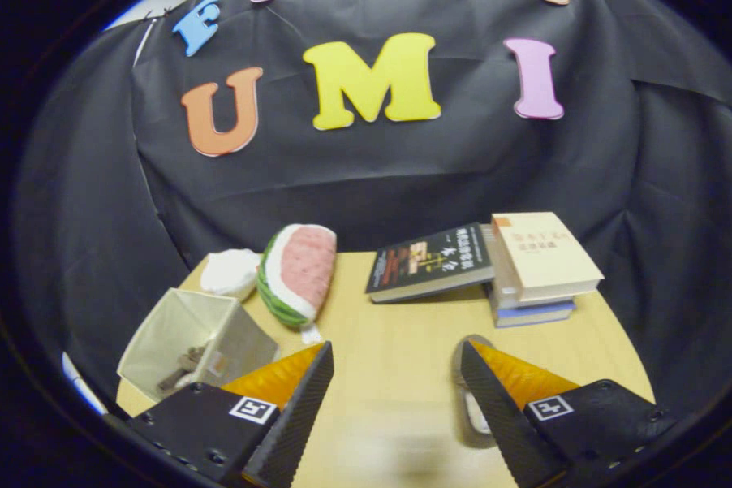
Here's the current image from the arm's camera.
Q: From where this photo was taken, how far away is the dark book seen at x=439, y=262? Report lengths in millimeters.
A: 529 millimetres
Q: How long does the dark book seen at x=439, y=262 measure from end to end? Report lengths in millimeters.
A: 259 millimetres
